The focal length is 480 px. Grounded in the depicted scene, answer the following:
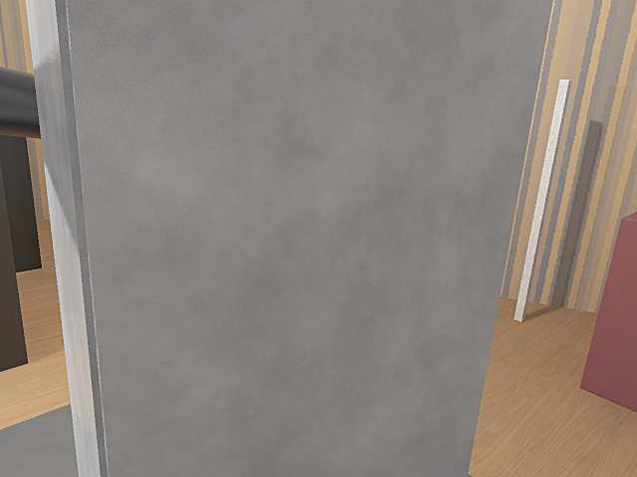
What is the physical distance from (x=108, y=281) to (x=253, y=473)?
0.16 metres

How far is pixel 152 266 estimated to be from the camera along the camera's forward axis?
9.15 inches

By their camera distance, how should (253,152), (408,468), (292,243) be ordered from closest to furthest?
1. (253,152)
2. (292,243)
3. (408,468)

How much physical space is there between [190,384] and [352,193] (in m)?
0.14

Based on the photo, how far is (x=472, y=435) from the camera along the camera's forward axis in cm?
43.3

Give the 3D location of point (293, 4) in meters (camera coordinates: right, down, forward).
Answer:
(-0.012, -0.115, 0.233)

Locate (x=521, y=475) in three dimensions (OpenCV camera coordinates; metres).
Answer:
(0.597, 0.700, 1.402)

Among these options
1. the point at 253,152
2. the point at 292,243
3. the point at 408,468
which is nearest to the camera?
the point at 253,152

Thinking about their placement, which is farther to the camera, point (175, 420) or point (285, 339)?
point (285, 339)

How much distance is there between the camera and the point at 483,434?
1.57 meters

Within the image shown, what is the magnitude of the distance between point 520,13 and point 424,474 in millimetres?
368

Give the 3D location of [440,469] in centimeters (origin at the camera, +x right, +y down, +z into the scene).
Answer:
(10.8, 20.4, 42.0)

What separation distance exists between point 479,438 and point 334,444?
140.6 cm

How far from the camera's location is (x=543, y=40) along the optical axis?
0.34 m

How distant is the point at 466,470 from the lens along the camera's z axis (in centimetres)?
44.4

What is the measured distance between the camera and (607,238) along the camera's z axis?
244.7cm

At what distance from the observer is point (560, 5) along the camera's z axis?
2256 mm

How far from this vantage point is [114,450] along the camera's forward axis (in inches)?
9.79

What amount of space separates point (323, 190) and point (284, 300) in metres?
0.07

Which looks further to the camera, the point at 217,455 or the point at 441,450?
the point at 441,450

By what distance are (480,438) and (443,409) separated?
1.33 metres

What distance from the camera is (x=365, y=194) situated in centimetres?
29.0

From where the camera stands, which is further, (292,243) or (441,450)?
(441,450)
